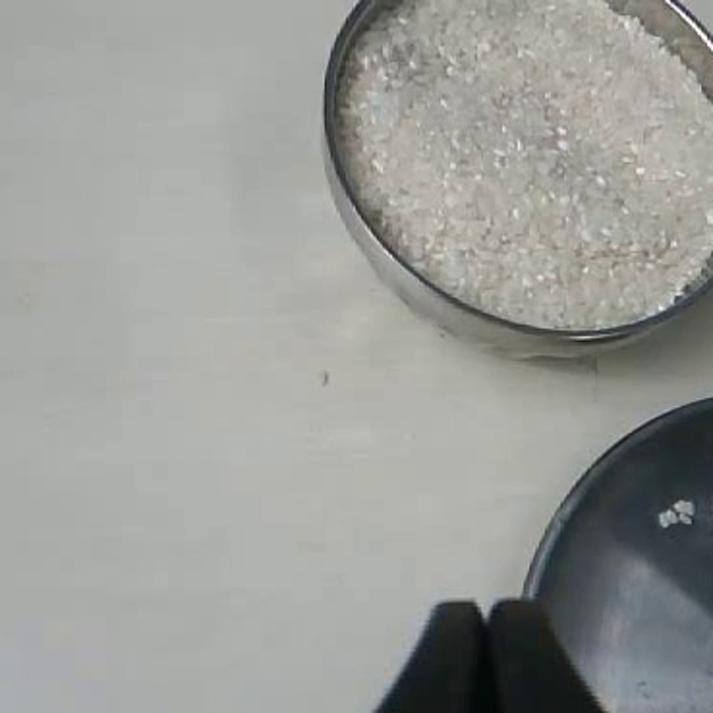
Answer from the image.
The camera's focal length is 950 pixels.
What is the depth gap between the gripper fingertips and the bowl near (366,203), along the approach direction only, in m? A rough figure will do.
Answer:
about 0.18 m
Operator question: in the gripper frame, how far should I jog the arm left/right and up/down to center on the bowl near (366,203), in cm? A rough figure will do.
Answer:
left by 3 cm, then up by 3 cm
